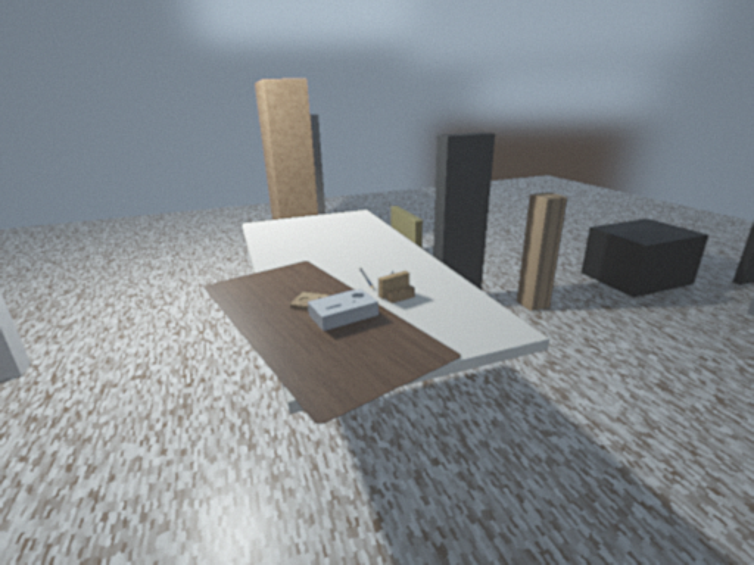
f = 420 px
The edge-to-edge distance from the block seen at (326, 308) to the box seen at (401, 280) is 5 centimetres.
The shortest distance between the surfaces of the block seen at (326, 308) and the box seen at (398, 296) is 5 centimetres.
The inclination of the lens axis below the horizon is 24 deg.
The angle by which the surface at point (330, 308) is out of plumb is 85 deg.
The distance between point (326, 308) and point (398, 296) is 19 centimetres.
